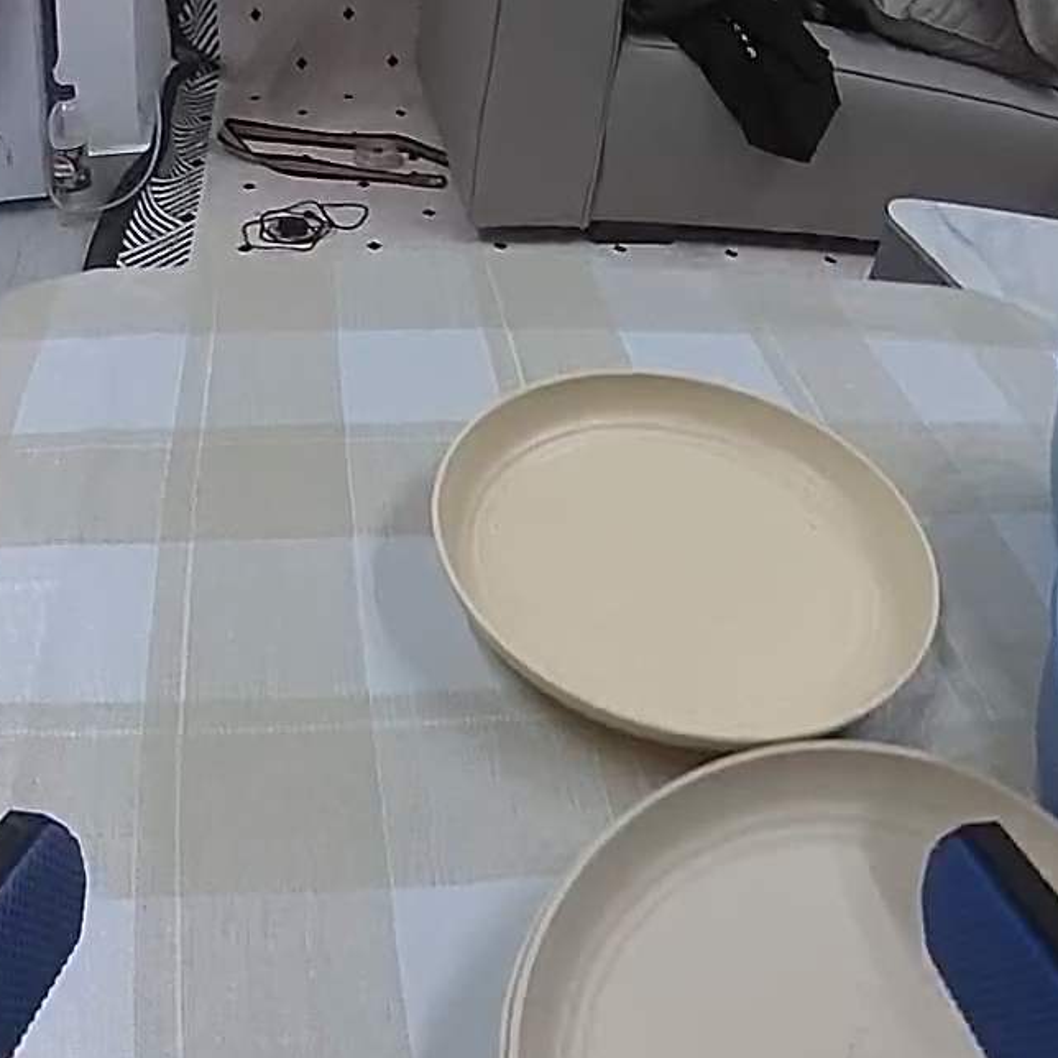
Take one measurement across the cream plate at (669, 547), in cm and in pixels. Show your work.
Actual size ≈ 24.1 cm
Edge pixels: (434, 503), (935, 618)
Size in pixels = √((935 − 434)² + (618 − 503)²) = 514 px
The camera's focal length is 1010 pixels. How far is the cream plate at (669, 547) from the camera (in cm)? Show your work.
Distance from the camera = focal length × actual size / size in pixels = 1010 × 24.1 / 514 = 47.4 cm
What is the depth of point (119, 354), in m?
0.55
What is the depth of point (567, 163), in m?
1.82
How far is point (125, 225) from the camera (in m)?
1.86
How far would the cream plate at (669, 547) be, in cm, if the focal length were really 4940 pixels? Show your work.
Distance from the camera = focal length × actual size / size in pixels = 4940 × 24.1 / 514 = 231.6 cm
